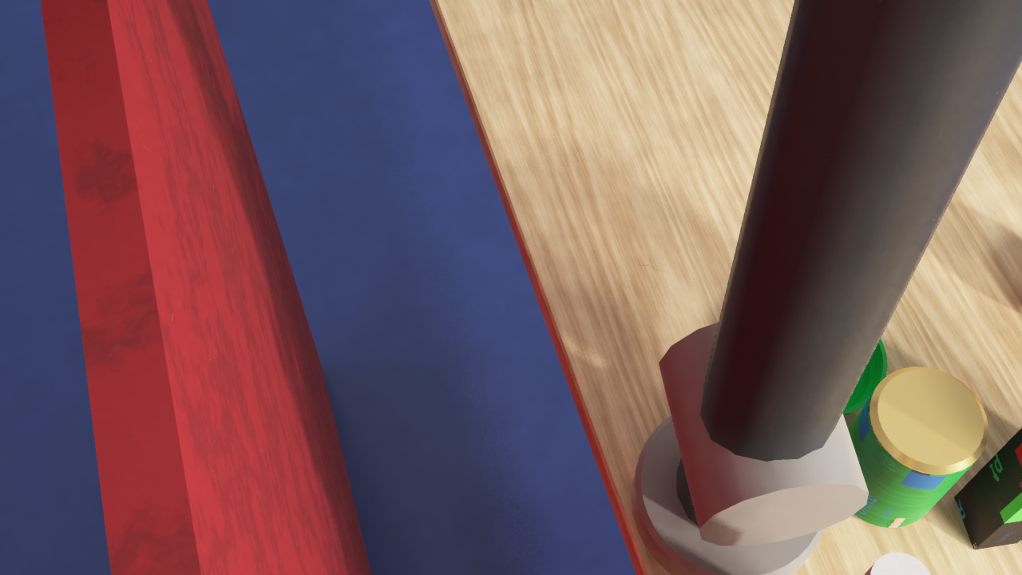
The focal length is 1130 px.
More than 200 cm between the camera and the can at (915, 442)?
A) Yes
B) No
B

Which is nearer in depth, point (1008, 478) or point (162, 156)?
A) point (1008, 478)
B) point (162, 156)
B

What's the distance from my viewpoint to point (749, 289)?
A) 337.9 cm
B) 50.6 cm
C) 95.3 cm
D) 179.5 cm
B

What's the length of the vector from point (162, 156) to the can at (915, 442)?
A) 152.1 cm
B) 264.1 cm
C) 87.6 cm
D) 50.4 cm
D

